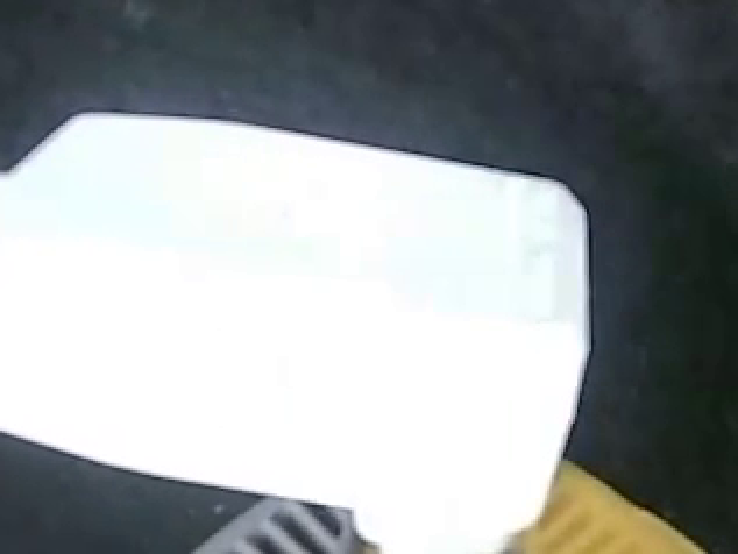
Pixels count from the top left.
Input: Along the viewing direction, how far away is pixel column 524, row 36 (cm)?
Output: 8.9 cm
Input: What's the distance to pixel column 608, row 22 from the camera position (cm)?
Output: 8.7 cm
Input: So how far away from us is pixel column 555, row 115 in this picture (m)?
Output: 0.092 m
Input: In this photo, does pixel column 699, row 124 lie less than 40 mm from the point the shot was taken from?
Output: no
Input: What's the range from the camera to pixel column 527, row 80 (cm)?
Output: 9.1 cm
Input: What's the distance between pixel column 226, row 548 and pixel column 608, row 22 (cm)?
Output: 6.1 cm
